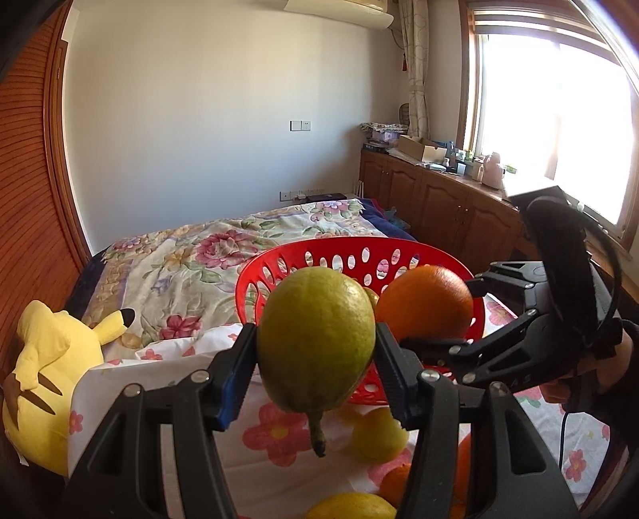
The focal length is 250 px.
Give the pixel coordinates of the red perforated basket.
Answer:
[340,246]

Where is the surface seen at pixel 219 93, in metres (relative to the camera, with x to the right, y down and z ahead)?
(-0.697, -1.231, 1.338)

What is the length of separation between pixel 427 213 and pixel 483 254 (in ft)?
1.673

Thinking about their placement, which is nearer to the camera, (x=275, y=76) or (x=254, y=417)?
(x=254, y=417)

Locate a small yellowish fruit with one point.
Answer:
(372, 298)

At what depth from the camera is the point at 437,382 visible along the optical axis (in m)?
0.069

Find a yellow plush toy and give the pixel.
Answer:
(52, 371)

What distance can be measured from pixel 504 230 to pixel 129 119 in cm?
249.9

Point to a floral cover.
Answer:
[192,256]

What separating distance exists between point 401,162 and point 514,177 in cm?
85.6

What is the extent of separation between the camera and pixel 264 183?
6.234 ft

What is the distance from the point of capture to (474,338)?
182mm

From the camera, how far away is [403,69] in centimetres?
160.9

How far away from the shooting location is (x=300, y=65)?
4.663 feet

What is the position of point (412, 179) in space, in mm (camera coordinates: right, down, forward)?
(688, -612, 1596)

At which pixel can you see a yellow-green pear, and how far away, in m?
(316, 315), 0.090 m

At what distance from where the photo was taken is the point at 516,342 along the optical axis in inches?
4.28

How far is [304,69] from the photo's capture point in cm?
145.2

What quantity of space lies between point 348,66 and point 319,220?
149.8 centimetres

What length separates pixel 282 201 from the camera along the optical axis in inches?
80.76

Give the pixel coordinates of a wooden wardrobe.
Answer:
(28, 200)

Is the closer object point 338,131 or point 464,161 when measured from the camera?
point 464,161

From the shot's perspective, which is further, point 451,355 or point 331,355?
point 451,355
